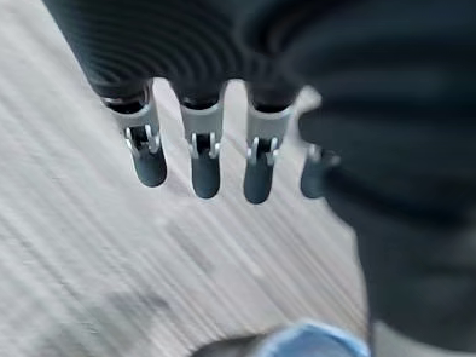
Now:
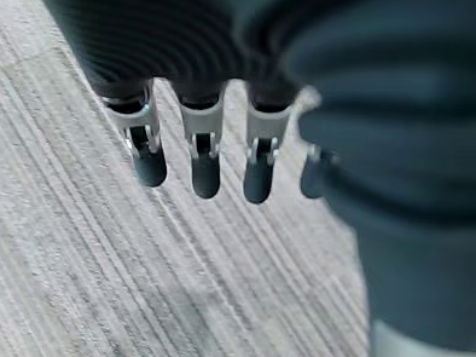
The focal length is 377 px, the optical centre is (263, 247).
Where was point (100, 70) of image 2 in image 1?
on the gripper
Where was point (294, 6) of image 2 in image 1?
on the gripper
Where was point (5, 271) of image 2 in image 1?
out of view
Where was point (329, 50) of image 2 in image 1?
on the gripper
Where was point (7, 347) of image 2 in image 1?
out of view
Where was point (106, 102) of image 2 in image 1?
on the gripper
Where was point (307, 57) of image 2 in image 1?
on the gripper
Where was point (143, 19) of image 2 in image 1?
on the gripper
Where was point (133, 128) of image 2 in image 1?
on the gripper
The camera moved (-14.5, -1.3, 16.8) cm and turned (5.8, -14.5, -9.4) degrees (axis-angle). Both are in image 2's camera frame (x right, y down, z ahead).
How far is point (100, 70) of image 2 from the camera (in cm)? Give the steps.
In image 1: it moves with the camera, so can't triangulate
Depth by eye ≈ 8.6 cm
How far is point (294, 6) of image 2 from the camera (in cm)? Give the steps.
In image 1: it moves with the camera, so can't triangulate
Depth by eye ≈ 5.5 cm
